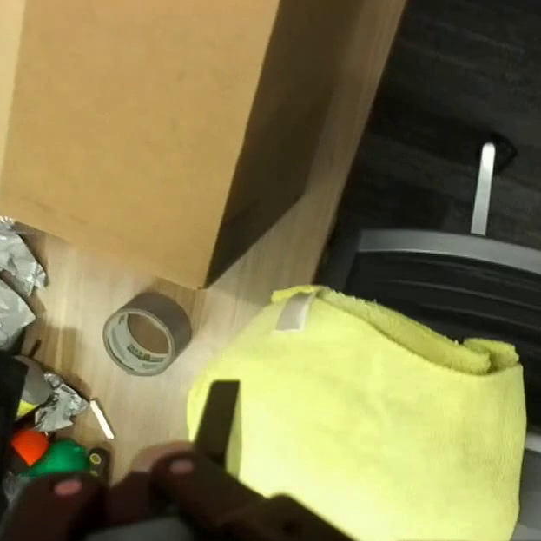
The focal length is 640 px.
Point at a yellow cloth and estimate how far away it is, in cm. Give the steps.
Pixel: (381, 424)
Edges: (202, 374), (519, 472)
Size in pixels = √((519 - 202)² + (472 - 374)²) = 332 px
True size ≈ 16.7 cm
Depth = focal length × true size / size in pixels = 640 × 16.7 / 332 = 32.2 cm
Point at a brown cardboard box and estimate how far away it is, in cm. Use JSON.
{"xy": [115, 118], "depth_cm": 38.5}
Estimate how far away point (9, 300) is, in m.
0.787
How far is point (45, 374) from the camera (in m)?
0.827
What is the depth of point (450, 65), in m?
1.230
